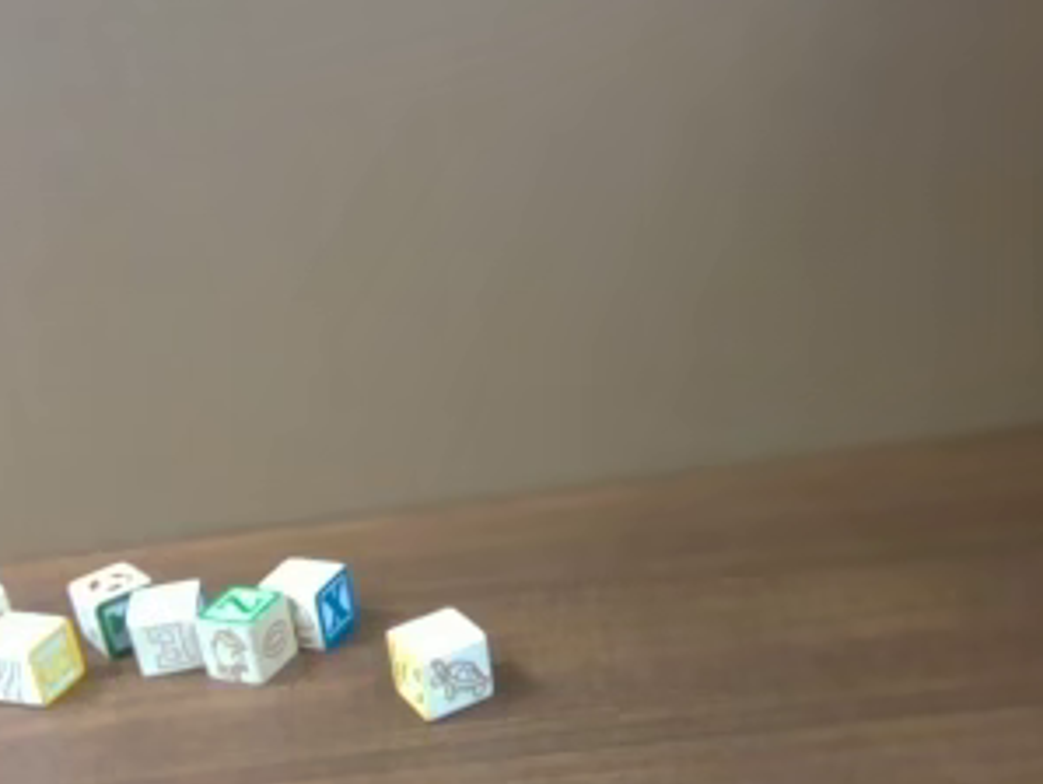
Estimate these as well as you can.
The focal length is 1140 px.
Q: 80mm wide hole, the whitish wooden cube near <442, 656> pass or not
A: Yes.
